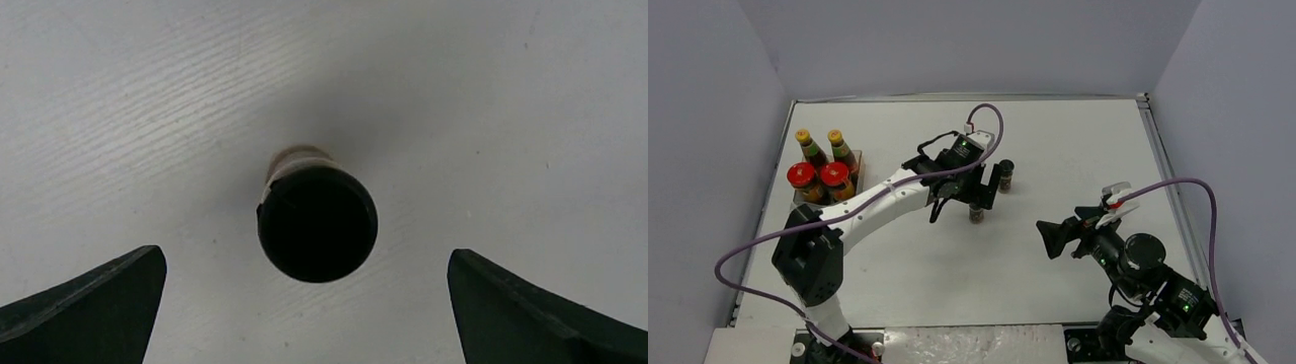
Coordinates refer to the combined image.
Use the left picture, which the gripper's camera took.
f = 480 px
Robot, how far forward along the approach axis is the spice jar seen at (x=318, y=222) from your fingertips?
1.4 cm.
